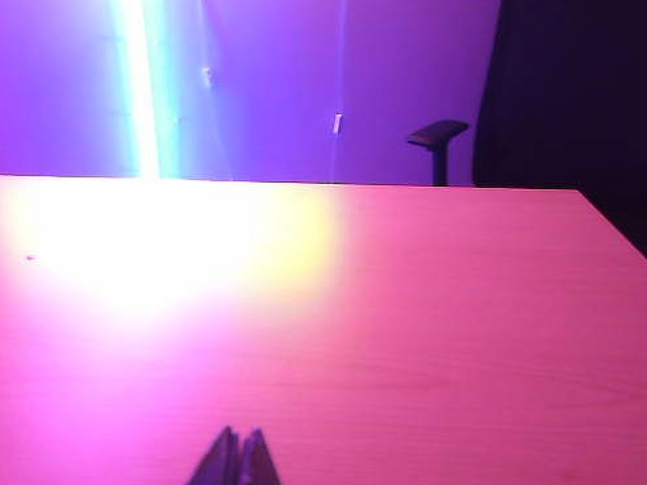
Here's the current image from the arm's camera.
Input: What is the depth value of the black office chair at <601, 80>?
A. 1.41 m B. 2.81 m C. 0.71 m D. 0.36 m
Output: A.
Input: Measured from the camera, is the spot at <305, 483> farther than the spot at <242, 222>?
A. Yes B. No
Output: B.
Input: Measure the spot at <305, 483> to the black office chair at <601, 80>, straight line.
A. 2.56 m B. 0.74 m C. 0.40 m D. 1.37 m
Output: D.
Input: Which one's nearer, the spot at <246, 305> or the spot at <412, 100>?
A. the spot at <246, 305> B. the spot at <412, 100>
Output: A.
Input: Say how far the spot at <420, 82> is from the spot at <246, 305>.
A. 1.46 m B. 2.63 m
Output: A.
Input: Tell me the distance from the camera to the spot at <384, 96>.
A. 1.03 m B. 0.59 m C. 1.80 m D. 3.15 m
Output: C.
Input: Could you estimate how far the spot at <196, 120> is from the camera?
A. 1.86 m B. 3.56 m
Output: A.
